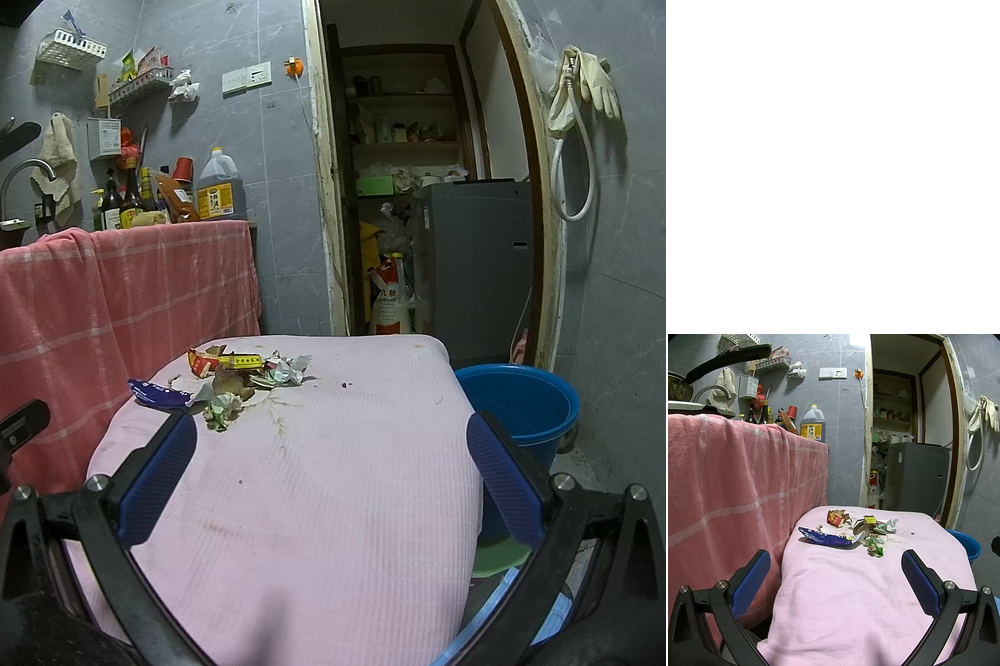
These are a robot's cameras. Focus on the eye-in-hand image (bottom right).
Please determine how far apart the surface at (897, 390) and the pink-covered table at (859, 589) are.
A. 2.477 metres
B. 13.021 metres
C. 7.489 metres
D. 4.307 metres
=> A
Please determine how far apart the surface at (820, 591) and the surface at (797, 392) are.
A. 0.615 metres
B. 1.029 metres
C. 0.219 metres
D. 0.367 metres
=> B
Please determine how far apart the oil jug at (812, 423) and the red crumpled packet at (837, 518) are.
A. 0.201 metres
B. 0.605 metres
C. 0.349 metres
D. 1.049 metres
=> B
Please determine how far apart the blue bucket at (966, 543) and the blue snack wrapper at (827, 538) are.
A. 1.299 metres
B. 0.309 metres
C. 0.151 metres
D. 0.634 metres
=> D
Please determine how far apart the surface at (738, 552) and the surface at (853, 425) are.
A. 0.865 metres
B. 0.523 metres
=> A
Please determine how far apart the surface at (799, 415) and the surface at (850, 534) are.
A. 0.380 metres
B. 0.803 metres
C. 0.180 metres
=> B
